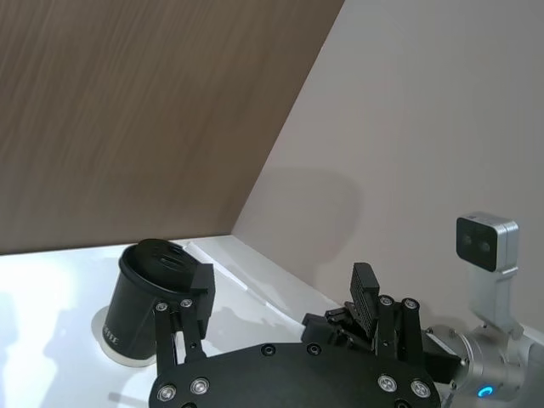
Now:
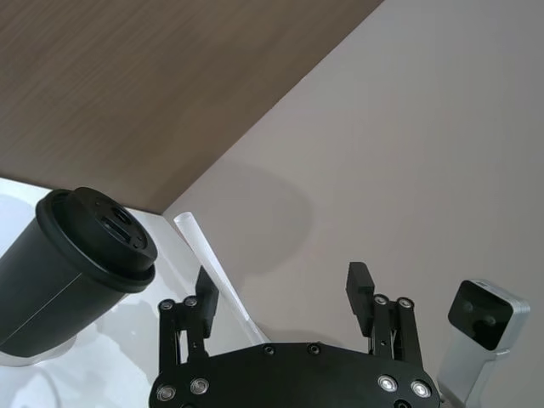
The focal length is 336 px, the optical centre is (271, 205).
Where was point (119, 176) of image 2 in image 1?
[182, 215]
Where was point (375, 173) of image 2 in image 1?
[405, 132]
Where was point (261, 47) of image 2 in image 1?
[255, 67]
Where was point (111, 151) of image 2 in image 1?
[169, 199]
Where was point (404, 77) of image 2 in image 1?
[403, 30]
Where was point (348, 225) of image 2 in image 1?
[395, 189]
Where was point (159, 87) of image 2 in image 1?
[184, 138]
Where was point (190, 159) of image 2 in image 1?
[235, 180]
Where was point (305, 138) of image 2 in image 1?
[329, 124]
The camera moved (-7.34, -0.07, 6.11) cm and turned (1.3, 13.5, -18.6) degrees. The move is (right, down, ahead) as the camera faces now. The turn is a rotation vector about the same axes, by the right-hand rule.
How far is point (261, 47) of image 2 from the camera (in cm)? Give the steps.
Match in image 1: (255, 67)
Lens distortion: small
With the camera's turn undone = (255, 67) rotated by (-1.3, -13.5, 18.6) degrees = (221, 62)
Parallax in x = 221 - 261 = -40 px
Pixels from centre = 221 - 271 = -50 px
Depth = (focal length * move right - pixels from centre * move ahead) / parallax = (336 * (-7.34) - (-50) * 6.11) / (-40) = (-2466.24 - (-305.5)) / (-40) = -2160.74 / (-40) = 54.0 cm
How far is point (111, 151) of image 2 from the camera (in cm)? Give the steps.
Match in image 1: (169, 199)
Lens distortion: small
With the camera's turn undone = (169, 199) rotated by (-1.3, -13.5, 18.6) degrees = (83, 157)
Parallax in x = 83 - 111 = -28 px
Pixels from centre = 83 - 271 = -188 px
Depth = (focal length * move right - pixels from centre * move ahead) / parallax = (336 * (-7.34) - (-188) * 6.11) / (-28) = (-2466.24 - (-1148.68)) / (-28) = -1317.56 / (-28) = 47.1 cm
